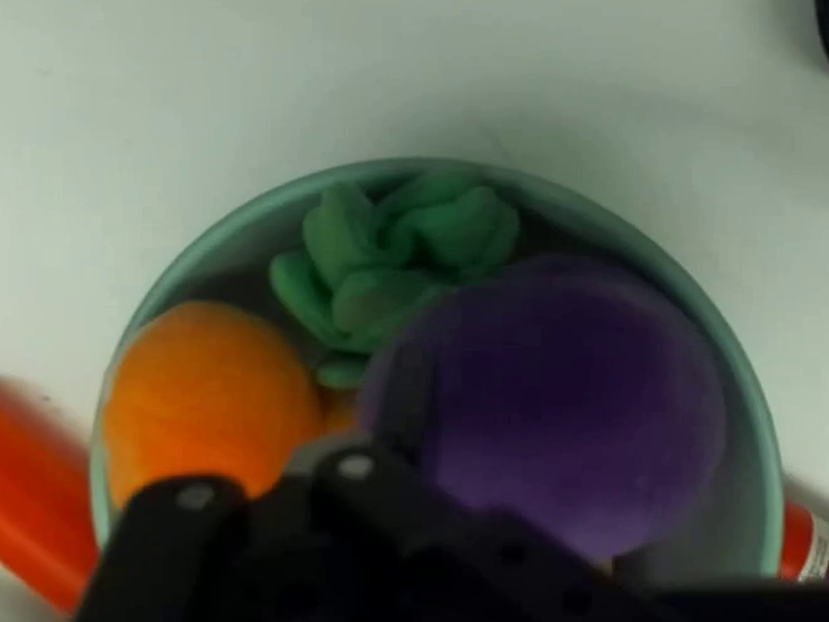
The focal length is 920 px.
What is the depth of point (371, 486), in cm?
11.1
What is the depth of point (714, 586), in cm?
9.9
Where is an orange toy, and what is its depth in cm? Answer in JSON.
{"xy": [210, 414], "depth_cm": 22.0}
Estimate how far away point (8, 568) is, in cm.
30.1
